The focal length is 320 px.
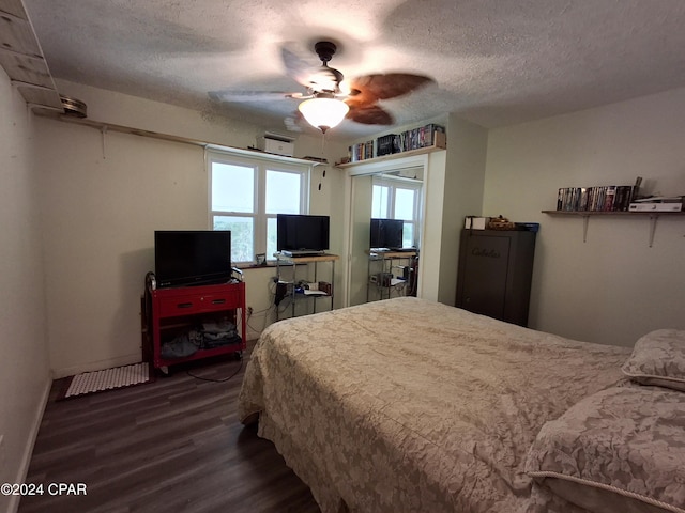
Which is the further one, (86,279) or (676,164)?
(86,279)

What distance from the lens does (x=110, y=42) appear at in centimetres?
188

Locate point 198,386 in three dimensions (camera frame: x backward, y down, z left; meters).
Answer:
(-2.56, 1.05, 1.17)

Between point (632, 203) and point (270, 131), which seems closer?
point (632, 203)

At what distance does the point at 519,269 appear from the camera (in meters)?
2.86

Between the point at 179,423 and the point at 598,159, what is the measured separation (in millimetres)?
3735

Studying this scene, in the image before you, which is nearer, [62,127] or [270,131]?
[62,127]

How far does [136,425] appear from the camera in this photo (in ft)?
6.75

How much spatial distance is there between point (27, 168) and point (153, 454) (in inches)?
79.3

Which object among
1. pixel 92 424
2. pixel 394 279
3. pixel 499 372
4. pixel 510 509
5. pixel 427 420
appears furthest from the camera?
pixel 394 279

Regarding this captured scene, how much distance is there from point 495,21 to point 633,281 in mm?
2185

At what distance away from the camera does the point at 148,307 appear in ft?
9.37

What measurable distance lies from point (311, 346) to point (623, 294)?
2498 millimetres

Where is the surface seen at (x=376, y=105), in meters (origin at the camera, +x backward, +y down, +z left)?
(-2.76, -1.32, -0.29)

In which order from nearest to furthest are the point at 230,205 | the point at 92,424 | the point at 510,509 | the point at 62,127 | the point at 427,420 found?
the point at 510,509 < the point at 427,420 < the point at 92,424 < the point at 62,127 < the point at 230,205

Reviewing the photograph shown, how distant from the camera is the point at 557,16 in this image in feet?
4.94

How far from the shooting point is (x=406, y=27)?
1631 millimetres

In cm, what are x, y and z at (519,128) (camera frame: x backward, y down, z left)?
(-308, -124, -172)

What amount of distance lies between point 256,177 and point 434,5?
2561mm

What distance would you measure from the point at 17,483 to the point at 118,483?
0.43 metres

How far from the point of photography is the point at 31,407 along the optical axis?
1903 millimetres

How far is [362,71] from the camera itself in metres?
2.11

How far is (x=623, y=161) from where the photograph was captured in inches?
97.2
